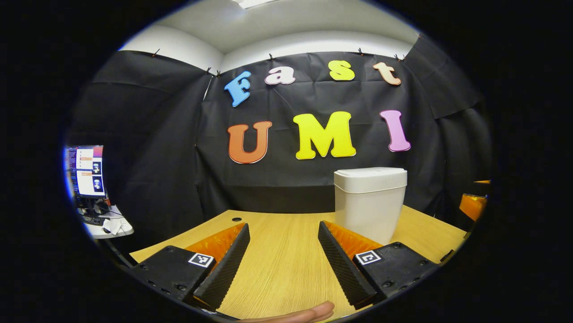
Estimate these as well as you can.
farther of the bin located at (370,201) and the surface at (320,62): the surface at (320,62)
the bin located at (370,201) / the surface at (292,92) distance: 85.4 centimeters
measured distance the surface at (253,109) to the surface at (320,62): 68.3 centimeters
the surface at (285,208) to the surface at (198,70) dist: 139.2 centimeters
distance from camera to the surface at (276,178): 78.9 centimeters
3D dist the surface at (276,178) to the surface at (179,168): 62.7 centimeters
